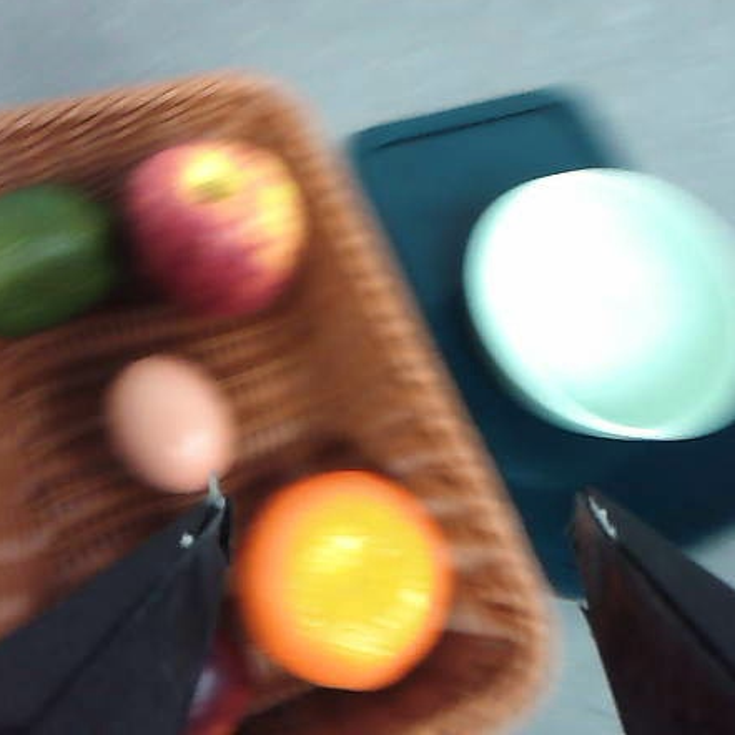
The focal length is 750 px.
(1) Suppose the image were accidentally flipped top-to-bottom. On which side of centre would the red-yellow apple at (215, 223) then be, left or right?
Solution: Left.
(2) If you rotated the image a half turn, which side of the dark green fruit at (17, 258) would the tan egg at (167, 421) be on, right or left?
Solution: Left.
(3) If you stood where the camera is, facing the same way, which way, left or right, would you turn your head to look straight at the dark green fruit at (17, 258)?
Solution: Left.
